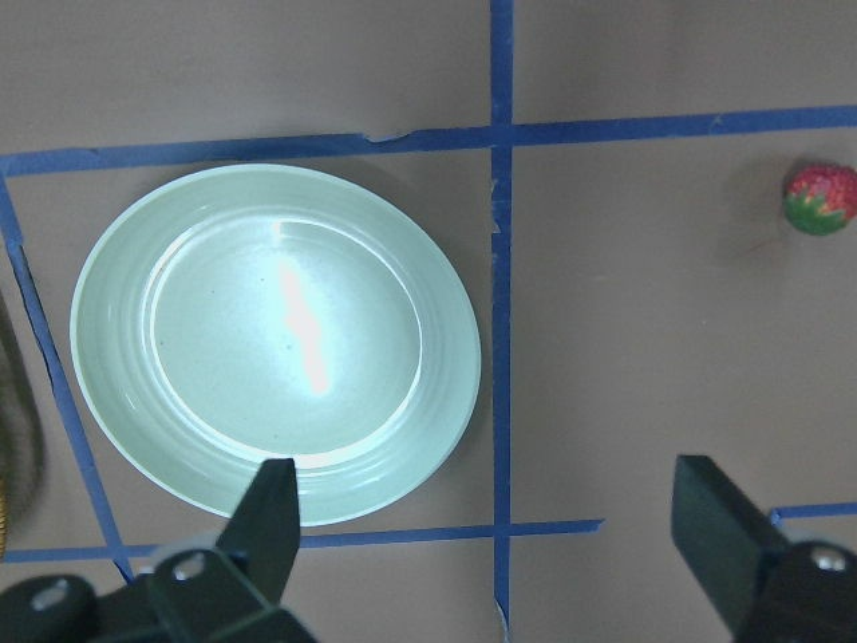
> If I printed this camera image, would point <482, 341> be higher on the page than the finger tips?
Yes
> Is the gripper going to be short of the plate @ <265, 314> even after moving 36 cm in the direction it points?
No
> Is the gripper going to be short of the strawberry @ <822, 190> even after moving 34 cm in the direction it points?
No
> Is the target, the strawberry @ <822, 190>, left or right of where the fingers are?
Right
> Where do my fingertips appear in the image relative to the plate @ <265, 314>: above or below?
Below
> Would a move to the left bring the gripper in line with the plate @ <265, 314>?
Yes
